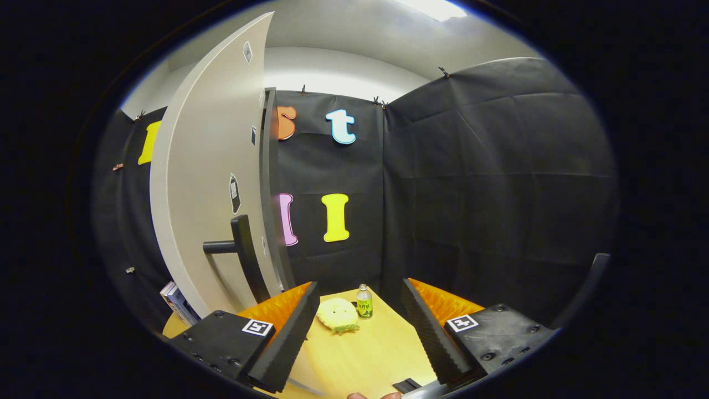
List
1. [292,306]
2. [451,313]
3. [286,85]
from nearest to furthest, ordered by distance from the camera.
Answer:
1. [451,313]
2. [292,306]
3. [286,85]

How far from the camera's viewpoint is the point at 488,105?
0.477m

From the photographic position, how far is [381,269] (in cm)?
125.5

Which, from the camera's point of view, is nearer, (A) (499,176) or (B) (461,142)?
(A) (499,176)

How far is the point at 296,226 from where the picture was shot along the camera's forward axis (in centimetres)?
96.1

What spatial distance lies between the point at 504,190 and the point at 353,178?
2.714 ft

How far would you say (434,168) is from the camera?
834 mm

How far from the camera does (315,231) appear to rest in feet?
3.333

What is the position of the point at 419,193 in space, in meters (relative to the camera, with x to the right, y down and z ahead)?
(0.331, -0.085, 0.949)

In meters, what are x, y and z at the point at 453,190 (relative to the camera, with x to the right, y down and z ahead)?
(0.431, -0.082, 0.743)

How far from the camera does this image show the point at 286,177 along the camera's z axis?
910 millimetres

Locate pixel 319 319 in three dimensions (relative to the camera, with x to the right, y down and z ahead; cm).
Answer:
(-15.3, 50.1, 56.4)

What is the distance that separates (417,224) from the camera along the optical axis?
0.976 meters

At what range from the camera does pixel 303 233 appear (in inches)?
38.68

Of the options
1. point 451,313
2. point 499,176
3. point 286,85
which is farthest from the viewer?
point 286,85

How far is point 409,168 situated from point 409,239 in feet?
1.577

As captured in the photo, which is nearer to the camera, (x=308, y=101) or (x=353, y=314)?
(x=353, y=314)

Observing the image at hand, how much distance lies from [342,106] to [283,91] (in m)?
0.408

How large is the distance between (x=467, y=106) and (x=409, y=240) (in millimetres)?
895

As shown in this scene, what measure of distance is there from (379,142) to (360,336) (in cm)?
124.7

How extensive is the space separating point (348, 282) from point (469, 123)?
1.264m

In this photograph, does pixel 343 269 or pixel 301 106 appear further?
pixel 343 269

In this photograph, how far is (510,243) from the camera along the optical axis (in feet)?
1.609
